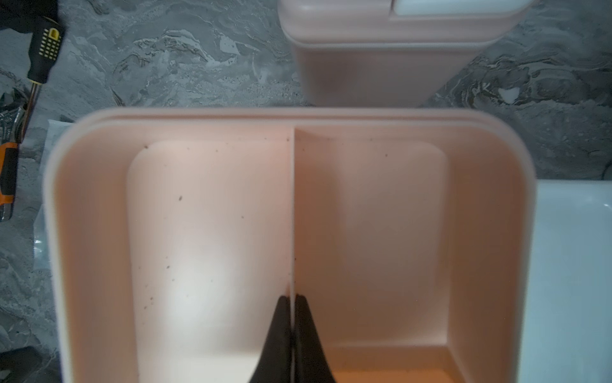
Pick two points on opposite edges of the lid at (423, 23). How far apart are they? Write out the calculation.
True size: about 14.5 cm
Edges: (280, 23), (515, 23)
Size in pixels = 515 - 280 = 235 px
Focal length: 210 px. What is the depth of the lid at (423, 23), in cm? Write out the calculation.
Depth = focal length * true size / size in pixels = 210 * 14.5 / 235 = 13.0 cm
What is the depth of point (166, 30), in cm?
31.6
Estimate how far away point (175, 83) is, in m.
0.310
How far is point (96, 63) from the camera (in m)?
0.330
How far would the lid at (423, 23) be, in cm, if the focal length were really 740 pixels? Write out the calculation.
Depth = focal length * true size / size in pixels = 740 * 14.5 / 235 = 45.7 cm
